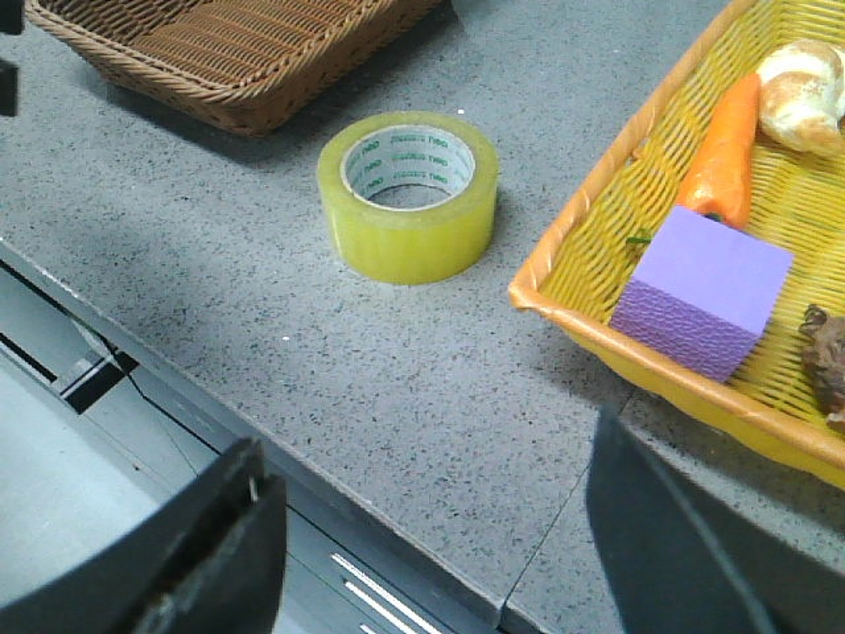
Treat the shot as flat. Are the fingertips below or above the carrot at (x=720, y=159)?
below

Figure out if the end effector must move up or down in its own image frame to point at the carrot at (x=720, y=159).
up

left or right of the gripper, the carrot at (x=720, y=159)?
right

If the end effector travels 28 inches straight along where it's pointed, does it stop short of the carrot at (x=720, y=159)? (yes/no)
no

